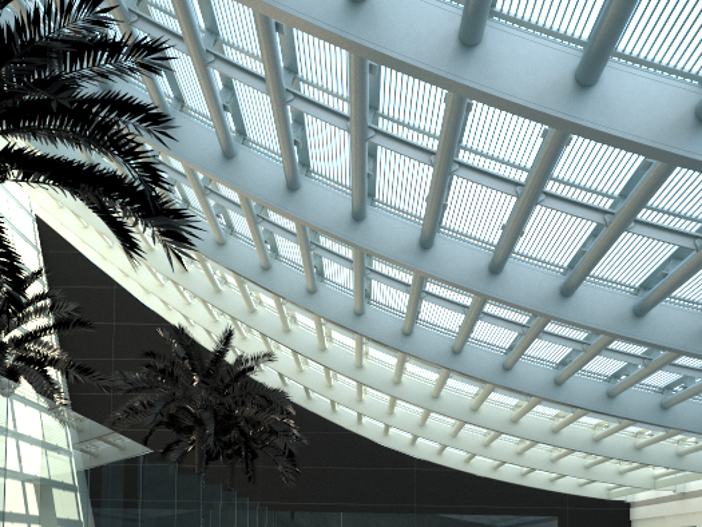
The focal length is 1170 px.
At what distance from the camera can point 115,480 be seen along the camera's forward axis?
1299 centimetres

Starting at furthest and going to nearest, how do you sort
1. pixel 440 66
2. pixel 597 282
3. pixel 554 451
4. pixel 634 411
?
pixel 554 451, pixel 634 411, pixel 597 282, pixel 440 66

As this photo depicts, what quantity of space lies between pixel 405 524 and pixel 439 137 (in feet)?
90.4

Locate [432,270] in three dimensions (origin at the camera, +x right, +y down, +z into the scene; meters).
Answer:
(1.05, 0.11, 15.52)

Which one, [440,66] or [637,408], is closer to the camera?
[440,66]

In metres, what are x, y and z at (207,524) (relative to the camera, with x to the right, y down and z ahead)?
(-2.61, 4.73, 20.84)

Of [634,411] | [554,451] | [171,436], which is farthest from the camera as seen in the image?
[171,436]

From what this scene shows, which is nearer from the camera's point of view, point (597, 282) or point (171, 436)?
point (597, 282)

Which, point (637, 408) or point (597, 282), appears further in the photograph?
point (637, 408)

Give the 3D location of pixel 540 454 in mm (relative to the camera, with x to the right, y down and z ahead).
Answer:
(5382, 5353, 32982)

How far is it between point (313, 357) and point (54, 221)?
1693 centimetres

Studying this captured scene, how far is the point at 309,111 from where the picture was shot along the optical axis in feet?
42.5

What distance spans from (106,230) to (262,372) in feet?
41.3

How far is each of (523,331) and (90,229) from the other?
63.3 feet

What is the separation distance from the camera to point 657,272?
14739mm

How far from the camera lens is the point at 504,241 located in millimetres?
14096

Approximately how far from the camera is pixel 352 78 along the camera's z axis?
37.0 ft

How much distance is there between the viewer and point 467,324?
1887cm

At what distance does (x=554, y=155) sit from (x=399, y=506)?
96.5 feet

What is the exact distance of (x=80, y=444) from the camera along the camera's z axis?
11.4m

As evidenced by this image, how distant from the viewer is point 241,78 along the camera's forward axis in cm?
1304

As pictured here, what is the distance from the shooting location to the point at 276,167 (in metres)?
15.9

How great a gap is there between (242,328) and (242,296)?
796 centimetres
